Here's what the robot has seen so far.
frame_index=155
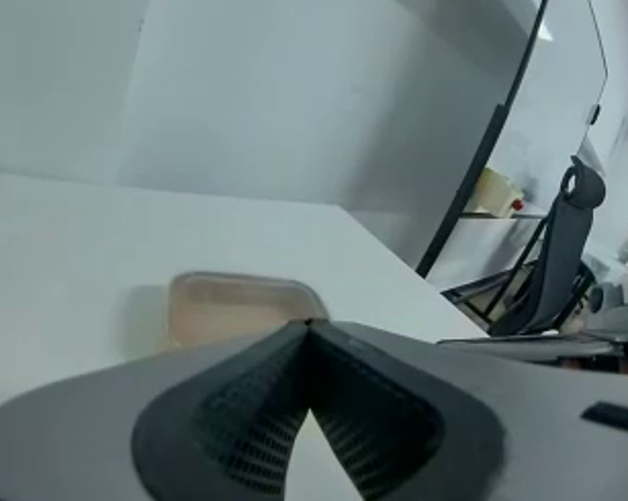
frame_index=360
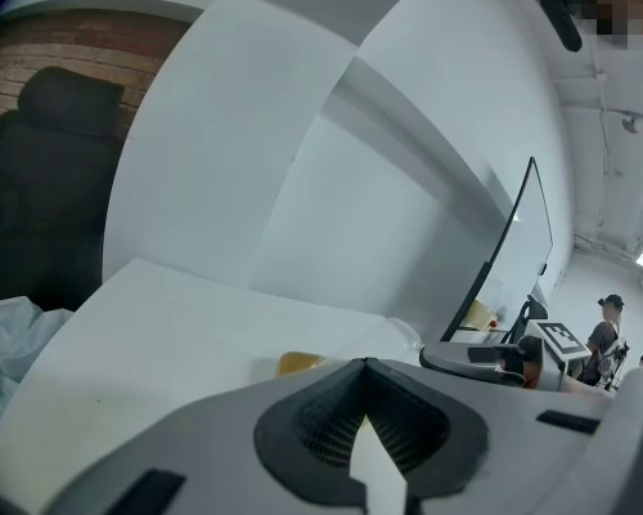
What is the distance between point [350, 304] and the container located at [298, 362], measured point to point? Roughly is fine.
Approximately 61 centimeters
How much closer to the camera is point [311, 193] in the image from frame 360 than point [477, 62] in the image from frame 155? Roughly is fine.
30 centimeters
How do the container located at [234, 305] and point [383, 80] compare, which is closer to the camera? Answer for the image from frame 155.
The container located at [234, 305]
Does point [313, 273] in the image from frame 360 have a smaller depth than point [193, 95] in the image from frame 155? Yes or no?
No
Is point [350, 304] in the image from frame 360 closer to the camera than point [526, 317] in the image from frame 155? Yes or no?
Yes
